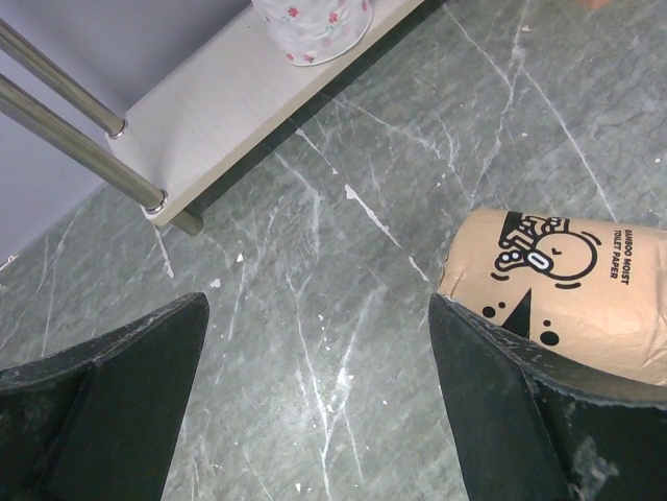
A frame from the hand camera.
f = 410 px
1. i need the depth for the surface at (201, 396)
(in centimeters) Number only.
40.3
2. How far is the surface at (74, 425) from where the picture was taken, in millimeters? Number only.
64
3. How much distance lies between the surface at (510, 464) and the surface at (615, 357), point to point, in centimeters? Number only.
17.6
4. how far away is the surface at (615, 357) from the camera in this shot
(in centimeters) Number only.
22.3
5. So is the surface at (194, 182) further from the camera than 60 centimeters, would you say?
no
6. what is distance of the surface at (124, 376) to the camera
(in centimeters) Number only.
8.1
